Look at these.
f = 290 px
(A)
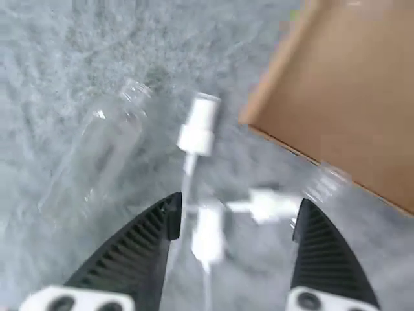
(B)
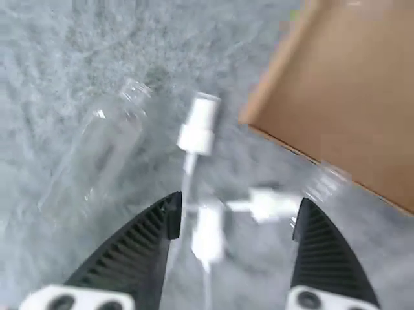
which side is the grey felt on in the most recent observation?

left

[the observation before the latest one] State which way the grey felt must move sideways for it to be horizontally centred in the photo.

right

